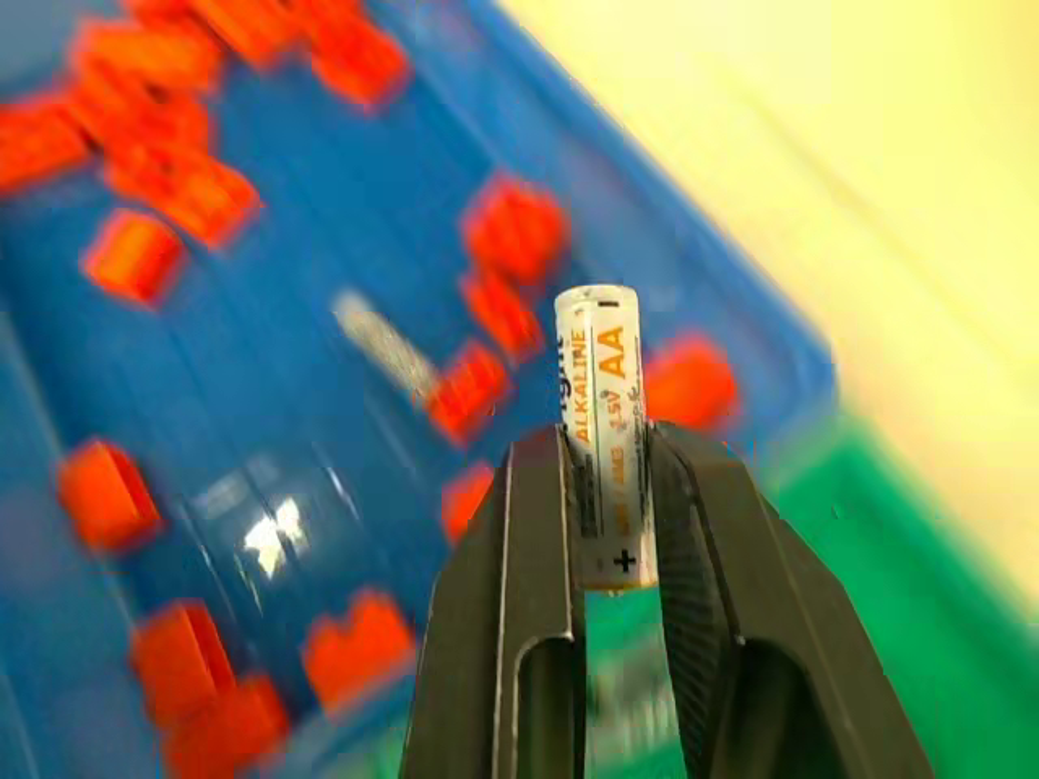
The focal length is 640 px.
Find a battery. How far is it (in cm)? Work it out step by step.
Location: (604, 424)
Edges: (595, 286), (615, 589)
Apparent span = sqrt((615 - 595)^2 + (589 - 286)^2) = 304 px
Physical span ≈ 4.6 cm
Distance from the camera = focal length * physical span / apparent span = 640 * 4.6 / 304 = 9.7 cm
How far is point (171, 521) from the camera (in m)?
0.213
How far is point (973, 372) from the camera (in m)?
0.236
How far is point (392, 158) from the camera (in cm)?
26.9
